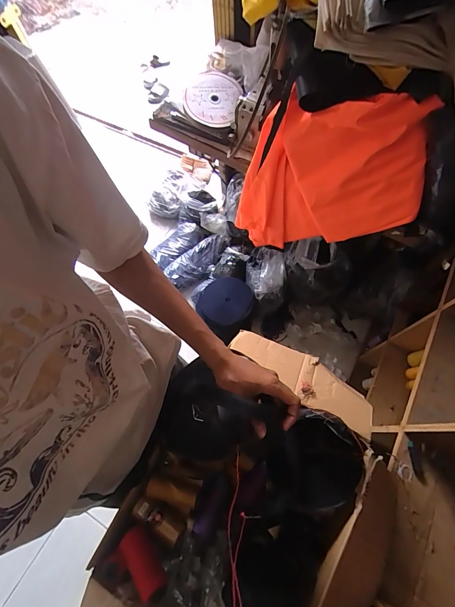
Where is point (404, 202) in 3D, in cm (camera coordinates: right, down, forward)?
(48.0, -27.2, 85.8)

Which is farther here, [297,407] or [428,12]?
[428,12]

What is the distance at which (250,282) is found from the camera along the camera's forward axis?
1.392 m

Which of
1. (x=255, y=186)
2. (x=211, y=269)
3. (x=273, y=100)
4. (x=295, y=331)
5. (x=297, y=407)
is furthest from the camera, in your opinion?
(x=211, y=269)

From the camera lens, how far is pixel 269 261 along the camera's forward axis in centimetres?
141.2

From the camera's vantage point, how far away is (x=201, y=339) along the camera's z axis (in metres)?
0.458

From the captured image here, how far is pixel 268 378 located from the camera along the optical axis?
45.7 centimetres

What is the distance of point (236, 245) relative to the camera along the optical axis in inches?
60.79

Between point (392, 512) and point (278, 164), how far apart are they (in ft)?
2.953

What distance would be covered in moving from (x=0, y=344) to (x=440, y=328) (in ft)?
3.168

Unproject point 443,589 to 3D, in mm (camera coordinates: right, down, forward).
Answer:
(422, 558, 621)

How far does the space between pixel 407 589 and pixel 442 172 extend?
895mm

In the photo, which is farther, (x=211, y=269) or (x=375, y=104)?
(x=211, y=269)

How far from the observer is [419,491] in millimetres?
688

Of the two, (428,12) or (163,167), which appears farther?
(163,167)

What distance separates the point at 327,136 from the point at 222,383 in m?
0.683

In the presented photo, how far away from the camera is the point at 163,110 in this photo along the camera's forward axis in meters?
1.045

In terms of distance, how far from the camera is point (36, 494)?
308 millimetres

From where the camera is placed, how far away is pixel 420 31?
0.620m

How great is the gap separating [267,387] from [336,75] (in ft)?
2.322

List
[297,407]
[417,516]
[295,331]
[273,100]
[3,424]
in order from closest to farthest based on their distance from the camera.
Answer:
1. [3,424]
2. [297,407]
3. [417,516]
4. [273,100]
5. [295,331]

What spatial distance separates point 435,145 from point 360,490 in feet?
2.572

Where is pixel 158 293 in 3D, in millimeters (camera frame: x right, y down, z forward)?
(-96, -14, 442)
